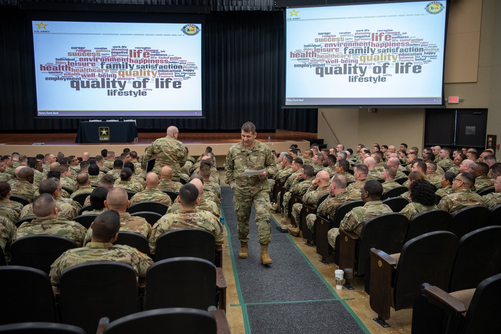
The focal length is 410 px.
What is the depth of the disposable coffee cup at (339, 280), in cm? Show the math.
Opposite edges: (339, 269), (340, 289)
Real size ≈ 20.0 cm
Apparent size = √((340 - 339)² + (289 - 269)²) = 20 px
Distance from the camera = focal length × real size / apparent size = 410 × 20.0 / 20 = 410.0 cm
